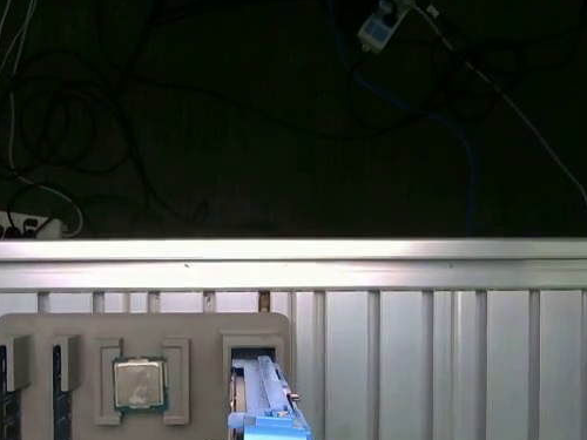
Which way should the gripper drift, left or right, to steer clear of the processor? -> Right.
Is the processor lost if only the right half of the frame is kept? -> Yes.
